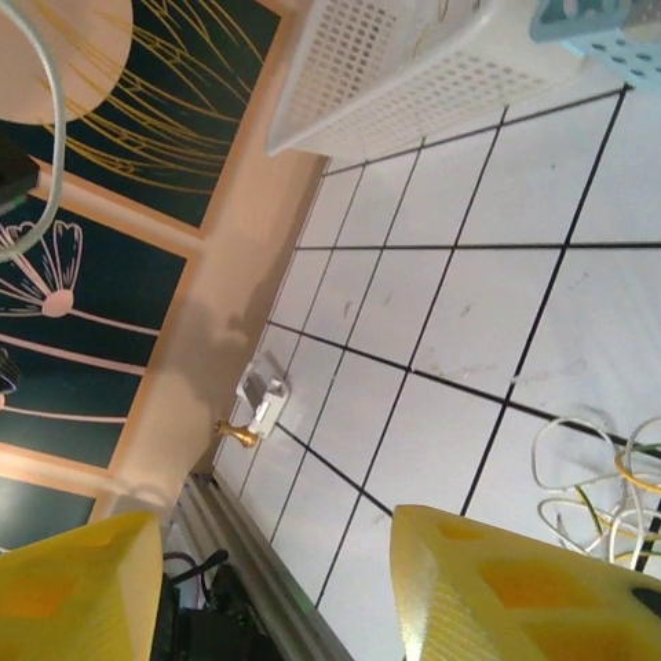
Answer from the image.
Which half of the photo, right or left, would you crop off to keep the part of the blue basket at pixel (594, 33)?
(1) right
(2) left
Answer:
2
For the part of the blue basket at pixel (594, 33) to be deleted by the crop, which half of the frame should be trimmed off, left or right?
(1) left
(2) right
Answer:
2
